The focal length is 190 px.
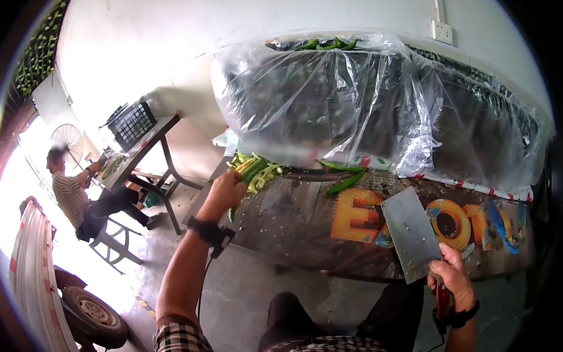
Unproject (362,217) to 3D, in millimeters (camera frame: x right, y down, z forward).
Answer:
(173, 88, 368)

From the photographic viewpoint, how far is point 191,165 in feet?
5.08

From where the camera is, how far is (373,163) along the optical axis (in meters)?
0.43

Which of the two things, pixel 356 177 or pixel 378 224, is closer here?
pixel 378 224

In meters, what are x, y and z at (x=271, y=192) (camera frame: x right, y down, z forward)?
(-0.024, 0.041, 0.468)

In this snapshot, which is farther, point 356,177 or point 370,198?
point 356,177

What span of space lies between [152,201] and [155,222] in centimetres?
22.3

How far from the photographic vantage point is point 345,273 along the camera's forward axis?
304mm

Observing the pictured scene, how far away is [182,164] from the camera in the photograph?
5.182 feet

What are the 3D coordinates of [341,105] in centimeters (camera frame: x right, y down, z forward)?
(12.9, -15.1, 36.7)

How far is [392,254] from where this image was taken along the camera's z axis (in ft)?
0.98

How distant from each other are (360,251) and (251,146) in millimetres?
400

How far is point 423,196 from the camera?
363 mm

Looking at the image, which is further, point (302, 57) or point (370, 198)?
point (370, 198)

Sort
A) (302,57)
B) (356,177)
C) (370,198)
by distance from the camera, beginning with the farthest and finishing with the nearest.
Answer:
(356,177) > (370,198) > (302,57)

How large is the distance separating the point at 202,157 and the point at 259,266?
97.5 cm

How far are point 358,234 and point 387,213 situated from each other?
74 millimetres

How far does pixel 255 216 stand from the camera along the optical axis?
0.43m

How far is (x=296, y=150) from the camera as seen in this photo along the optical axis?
0.53 meters

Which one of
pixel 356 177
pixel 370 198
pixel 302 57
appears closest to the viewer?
pixel 302 57

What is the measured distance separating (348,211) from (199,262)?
31.5 cm

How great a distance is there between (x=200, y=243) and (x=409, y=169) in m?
0.46

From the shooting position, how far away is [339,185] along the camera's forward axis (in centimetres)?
43.7
